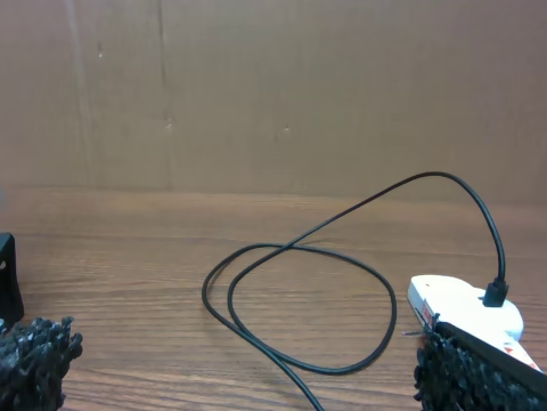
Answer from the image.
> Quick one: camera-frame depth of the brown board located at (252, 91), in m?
Around 0.563 m
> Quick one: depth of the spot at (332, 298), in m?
Around 0.390 m
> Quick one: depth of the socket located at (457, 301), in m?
Around 0.309 m
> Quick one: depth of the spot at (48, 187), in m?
Around 0.623 m
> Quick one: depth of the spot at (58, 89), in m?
Around 0.564 m
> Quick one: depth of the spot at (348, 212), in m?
Around 0.570 m
